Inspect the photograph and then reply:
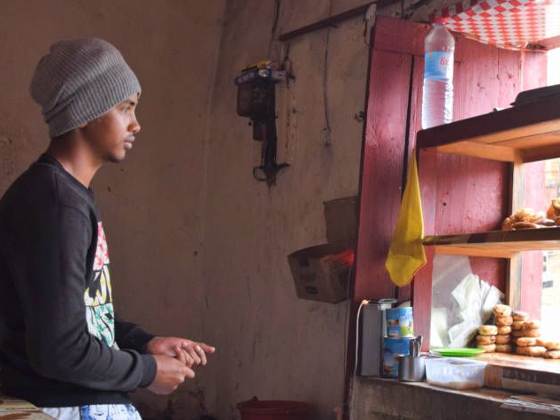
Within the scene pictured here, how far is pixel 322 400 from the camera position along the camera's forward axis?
154 inches

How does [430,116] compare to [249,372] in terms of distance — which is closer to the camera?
[430,116]

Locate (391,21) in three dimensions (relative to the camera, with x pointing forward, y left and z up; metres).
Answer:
(3.34, -0.47, 0.79)

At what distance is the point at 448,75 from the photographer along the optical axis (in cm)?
335

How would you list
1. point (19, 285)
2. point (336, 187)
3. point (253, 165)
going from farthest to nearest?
point (253, 165), point (336, 187), point (19, 285)

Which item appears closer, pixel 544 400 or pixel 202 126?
pixel 544 400

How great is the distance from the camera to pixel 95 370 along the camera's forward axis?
1697 mm

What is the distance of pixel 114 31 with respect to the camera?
192 inches

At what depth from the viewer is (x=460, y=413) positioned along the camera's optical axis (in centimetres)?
272

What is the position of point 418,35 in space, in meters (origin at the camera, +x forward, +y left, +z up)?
(3.41, -0.59, 0.75)

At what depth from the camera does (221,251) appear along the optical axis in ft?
16.2

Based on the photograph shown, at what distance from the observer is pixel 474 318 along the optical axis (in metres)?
3.48

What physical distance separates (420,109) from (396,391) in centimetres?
121

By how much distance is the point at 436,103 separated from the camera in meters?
3.45

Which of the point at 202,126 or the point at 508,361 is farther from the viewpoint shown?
the point at 202,126

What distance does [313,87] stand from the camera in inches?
165

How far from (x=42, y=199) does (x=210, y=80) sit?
357 centimetres

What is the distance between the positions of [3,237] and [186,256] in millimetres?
3363

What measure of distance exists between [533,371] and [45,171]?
1792mm

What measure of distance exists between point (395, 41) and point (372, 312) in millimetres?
1144

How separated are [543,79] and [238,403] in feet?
7.42

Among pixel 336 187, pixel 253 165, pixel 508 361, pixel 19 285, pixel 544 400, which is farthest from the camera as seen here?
pixel 253 165

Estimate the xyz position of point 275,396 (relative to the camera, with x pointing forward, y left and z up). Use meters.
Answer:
(4.31, 0.02, -1.02)
